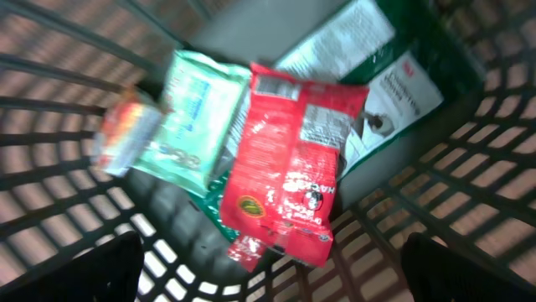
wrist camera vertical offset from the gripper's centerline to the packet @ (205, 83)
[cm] up by 1.8 cm
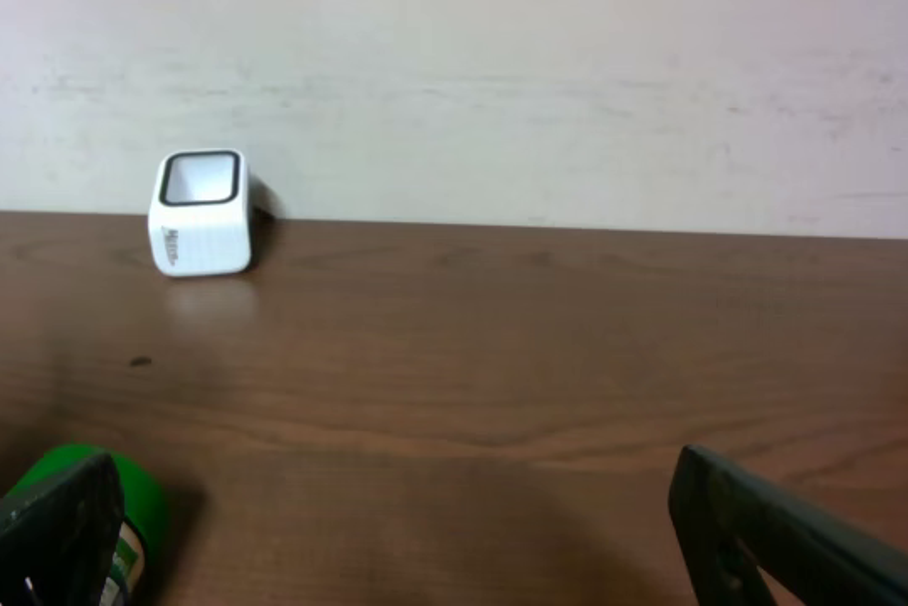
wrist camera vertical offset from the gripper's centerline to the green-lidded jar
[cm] down by 12.3 cm
